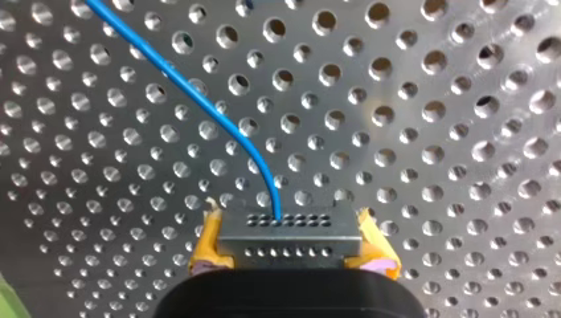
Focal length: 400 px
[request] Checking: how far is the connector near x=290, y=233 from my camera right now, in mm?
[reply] 122 mm.
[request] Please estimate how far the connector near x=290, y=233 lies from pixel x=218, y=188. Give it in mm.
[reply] 91 mm.
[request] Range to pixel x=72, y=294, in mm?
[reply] 274 mm.
